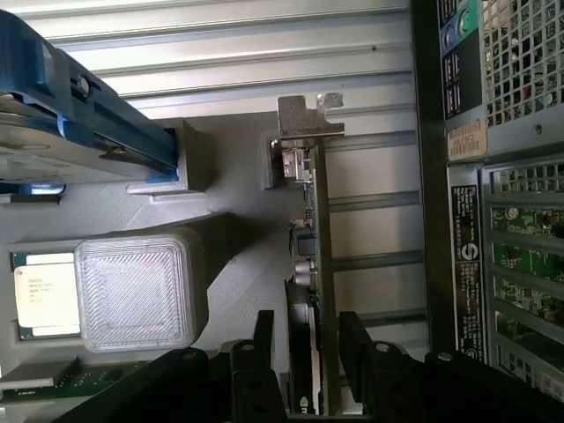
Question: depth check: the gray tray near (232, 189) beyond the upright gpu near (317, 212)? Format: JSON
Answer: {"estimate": true}

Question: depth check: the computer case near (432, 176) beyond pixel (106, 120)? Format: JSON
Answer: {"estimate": true}

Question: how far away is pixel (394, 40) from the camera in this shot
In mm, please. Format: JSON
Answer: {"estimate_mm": 221}

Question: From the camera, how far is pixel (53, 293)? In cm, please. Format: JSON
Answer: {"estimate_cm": 20.4}

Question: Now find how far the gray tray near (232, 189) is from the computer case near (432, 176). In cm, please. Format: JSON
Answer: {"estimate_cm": 12.3}

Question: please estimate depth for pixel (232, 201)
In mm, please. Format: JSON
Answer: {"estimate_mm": 222}

